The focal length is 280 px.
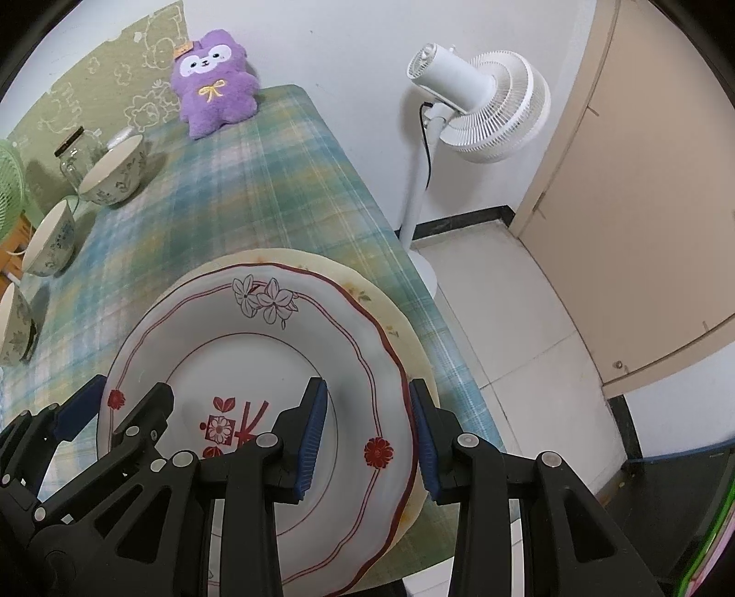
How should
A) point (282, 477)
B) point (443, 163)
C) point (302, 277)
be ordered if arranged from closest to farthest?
point (282, 477) → point (302, 277) → point (443, 163)

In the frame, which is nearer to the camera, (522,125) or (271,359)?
(271,359)

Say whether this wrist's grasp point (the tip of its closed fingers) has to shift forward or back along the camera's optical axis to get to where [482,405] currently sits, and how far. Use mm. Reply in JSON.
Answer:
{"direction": "forward", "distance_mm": 42}

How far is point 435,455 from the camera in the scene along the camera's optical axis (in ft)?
0.243

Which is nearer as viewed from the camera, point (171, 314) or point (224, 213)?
point (171, 314)

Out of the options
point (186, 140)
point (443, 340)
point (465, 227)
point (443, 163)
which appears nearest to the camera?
point (443, 340)

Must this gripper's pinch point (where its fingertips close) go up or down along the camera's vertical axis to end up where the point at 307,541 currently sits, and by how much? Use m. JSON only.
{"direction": "down", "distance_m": 0.070}

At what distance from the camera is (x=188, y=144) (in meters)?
0.331

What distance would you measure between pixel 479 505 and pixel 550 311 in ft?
3.964

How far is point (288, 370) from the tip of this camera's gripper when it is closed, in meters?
0.042

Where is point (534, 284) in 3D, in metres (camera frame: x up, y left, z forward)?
(0.131, -0.728, 1.058)

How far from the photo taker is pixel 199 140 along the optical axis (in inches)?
13.06

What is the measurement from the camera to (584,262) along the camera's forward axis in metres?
0.827

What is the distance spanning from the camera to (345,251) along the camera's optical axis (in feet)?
0.731

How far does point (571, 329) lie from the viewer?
965 millimetres

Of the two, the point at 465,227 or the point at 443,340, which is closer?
the point at 443,340

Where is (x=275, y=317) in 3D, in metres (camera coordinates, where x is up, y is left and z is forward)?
(-0.001, 0.046, 0.142)

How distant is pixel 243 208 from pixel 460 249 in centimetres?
103.7

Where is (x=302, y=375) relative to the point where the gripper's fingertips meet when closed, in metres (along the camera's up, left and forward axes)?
(0.006, 0.032, 0.007)

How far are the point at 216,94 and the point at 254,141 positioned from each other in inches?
5.21

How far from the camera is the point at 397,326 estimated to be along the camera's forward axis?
151 mm

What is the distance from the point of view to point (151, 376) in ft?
0.420

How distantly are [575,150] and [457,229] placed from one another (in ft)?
2.107

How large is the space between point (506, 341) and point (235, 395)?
1.018m

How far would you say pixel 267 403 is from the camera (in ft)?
0.433

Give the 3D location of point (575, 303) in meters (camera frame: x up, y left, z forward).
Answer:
(0.047, -0.873, 0.937)

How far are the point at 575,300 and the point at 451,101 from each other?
0.941 metres
